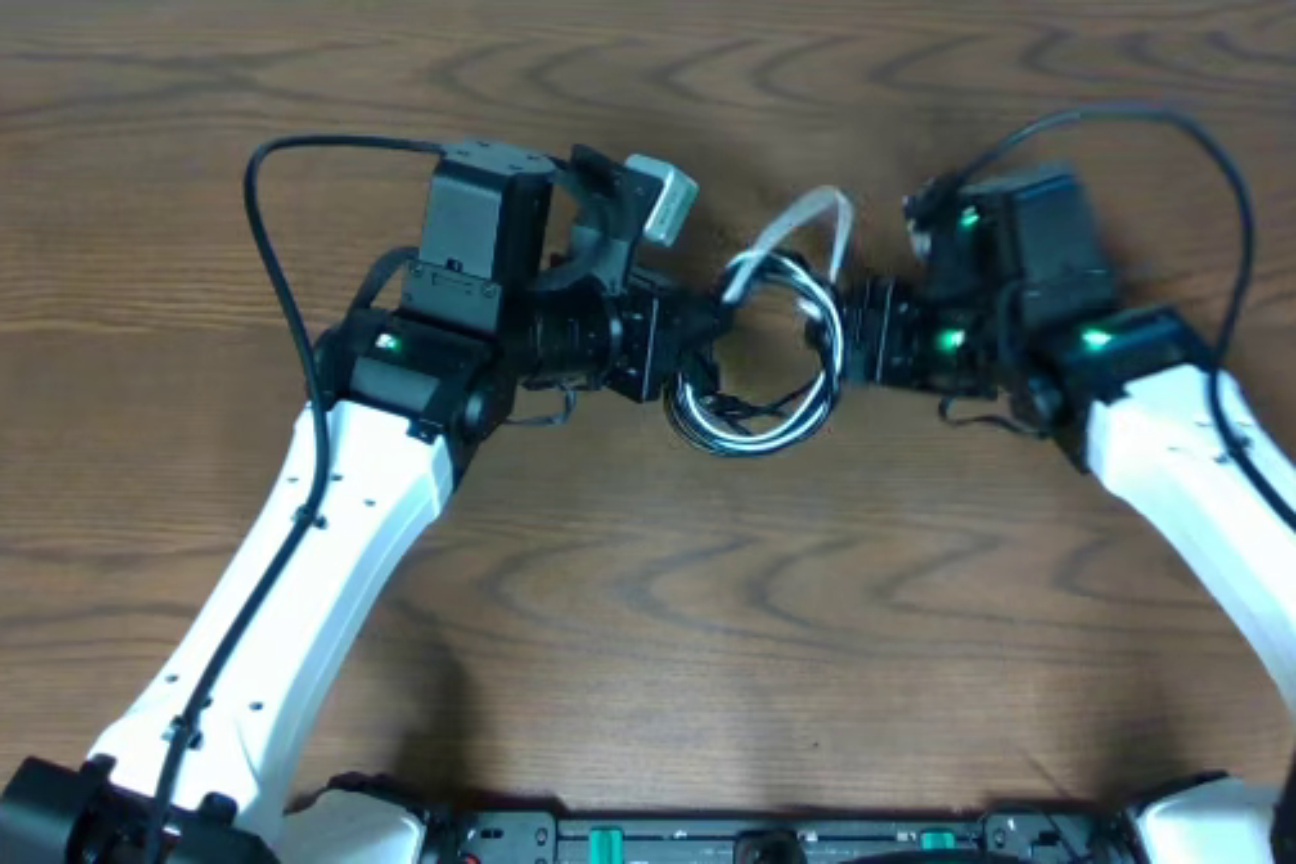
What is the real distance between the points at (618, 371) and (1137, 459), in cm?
27.5
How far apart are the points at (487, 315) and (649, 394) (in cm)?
11.6
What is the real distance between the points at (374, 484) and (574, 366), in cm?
17.3
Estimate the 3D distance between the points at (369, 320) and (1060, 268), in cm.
35.6
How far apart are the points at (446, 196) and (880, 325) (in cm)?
31.1
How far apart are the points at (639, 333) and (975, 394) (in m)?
0.248
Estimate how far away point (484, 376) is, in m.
0.537
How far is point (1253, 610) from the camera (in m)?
0.486
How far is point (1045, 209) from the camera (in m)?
0.612
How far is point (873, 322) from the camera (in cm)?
73.9
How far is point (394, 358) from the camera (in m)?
0.525
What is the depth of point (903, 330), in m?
0.726
